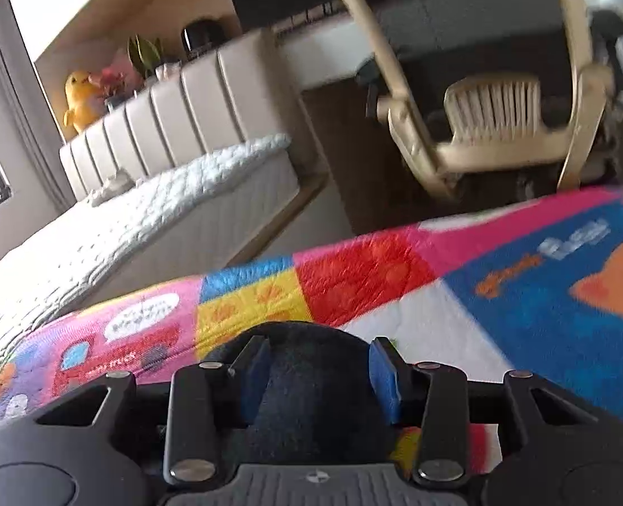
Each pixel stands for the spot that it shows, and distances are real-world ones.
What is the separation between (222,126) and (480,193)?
836 mm

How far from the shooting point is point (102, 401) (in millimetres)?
79

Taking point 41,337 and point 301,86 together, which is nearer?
point 41,337

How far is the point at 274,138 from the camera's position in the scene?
1172 millimetres

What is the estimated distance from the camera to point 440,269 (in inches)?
11.57

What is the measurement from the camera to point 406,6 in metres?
0.696

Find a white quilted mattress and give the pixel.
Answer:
[116, 225]

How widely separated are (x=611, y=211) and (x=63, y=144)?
92.16 inches

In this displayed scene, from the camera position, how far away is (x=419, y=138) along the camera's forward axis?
81.4 cm

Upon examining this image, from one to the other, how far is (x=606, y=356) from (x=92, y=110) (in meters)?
2.137

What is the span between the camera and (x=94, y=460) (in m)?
0.055

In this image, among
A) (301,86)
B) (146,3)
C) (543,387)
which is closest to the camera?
(543,387)

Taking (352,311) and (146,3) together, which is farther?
(146,3)

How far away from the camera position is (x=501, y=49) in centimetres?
68.7

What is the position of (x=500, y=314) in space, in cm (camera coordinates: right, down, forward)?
(11.5, 3.8, 23.9)

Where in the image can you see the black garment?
(313,406)

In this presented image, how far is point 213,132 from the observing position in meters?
1.336

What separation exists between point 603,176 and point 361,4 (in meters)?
0.651

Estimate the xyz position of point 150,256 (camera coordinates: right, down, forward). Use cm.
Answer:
(-31.6, 0.7, 79.3)
